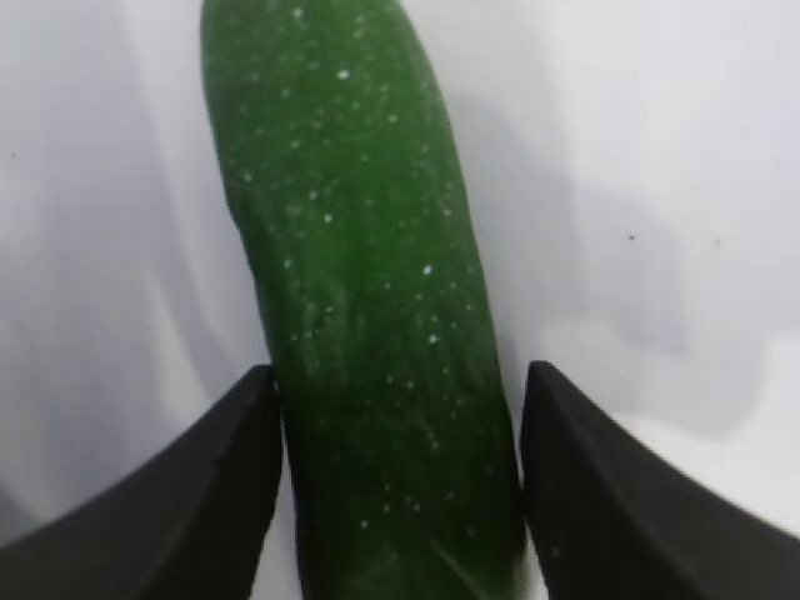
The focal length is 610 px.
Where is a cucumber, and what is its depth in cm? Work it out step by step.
Position in the image: (376, 325)
Opposite edges: (263, 318), (482, 275)
Span in pixels = sqrt((482 - 263)^2 + (318 - 275)^2) = 223 px
Real span: about 3.8 cm
Depth = focal length * real span / span in pixels = 610 * 3.8 / 223 = 10.4 cm
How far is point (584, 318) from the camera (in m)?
0.126
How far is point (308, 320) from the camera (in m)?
0.098
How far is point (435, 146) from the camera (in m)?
0.100
